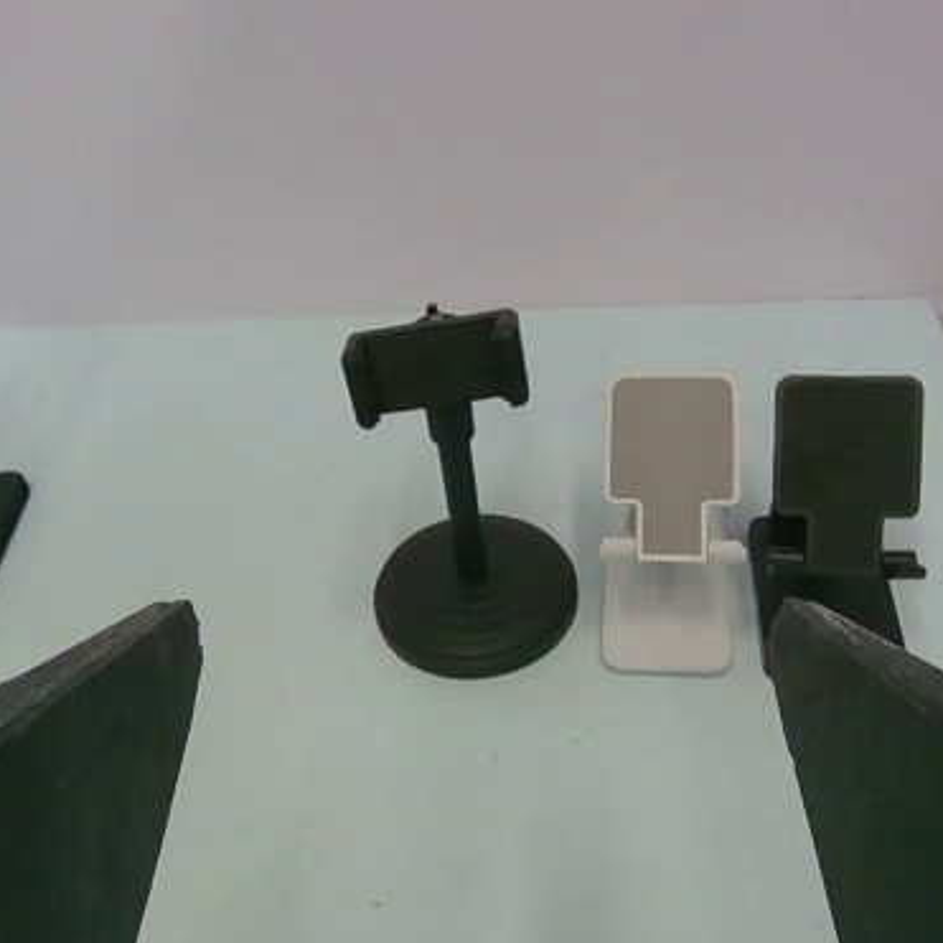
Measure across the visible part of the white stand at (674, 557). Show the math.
True span ~ 14.8 cm
Edges: (674, 377), (674, 672)
Span in the image = 672 - 377 = 295 px
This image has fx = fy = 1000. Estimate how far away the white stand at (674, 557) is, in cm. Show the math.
Depth = focal length * true span / span in the image = 1000 * 14.8 / 295 = 50.2 cm
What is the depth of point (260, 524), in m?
0.612
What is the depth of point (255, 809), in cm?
46.6
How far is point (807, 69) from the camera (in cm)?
64.6
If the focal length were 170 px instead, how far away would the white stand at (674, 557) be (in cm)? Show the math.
Depth = focal length * true span / span in the image = 170 * 14.8 / 295 = 8.5 cm
